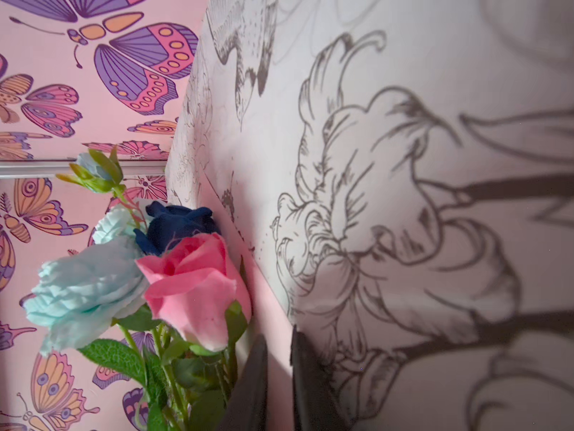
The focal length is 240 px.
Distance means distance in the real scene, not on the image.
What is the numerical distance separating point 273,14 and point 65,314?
16.6cm

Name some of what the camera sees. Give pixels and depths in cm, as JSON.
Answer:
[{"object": "pale blue bloom", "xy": [86, 291], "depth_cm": 12.2}]

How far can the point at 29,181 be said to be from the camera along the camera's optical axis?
545 mm

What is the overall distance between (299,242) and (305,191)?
0.019m

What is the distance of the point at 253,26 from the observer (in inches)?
4.28

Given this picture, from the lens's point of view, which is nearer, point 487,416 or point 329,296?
point 487,416

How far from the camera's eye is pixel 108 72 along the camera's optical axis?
279 mm

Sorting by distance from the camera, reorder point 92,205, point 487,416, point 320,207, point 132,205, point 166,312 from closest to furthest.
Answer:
point 487,416
point 320,207
point 166,312
point 132,205
point 92,205

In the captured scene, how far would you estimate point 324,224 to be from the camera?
3.11 inches

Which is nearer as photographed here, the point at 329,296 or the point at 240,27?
the point at 329,296

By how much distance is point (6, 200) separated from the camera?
525 mm

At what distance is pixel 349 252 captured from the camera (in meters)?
0.070

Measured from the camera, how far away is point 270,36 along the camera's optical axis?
0.096 meters

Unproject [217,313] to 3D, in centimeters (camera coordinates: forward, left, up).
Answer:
(11.9, 3.4, -4.5)

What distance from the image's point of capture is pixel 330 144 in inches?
2.86

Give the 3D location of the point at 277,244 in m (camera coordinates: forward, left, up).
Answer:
(0.108, 0.004, -0.012)

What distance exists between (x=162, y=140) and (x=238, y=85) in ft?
1.529
